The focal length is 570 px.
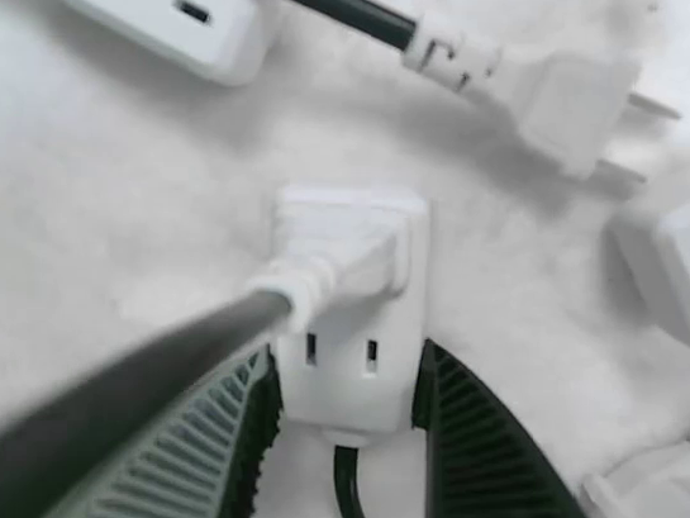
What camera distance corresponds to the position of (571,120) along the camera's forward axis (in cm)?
10.0

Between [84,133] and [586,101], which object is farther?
[84,133]

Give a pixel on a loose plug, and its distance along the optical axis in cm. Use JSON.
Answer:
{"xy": [565, 95], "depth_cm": 9.8}

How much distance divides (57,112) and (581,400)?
131 mm

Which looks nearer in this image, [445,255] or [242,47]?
[242,47]

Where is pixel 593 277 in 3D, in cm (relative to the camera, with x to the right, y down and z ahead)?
(5.2, 0.4, 12.1)

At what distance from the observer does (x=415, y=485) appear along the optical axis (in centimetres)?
13.9

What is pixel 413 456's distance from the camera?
13.7 cm

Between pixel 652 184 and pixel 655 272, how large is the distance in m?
0.020

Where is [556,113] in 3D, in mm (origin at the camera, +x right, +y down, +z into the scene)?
(36, -25, 99)

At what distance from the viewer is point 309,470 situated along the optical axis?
0.141 meters

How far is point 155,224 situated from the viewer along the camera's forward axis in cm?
12.7

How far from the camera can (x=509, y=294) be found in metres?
0.124

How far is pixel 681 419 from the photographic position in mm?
128

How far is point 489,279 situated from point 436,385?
28mm

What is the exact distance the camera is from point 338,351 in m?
0.108

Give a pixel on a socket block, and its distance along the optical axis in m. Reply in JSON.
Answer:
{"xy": [356, 348], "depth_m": 0.107}

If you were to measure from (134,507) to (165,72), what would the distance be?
0.270 feet

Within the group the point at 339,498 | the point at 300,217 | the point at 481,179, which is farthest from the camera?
the point at 339,498
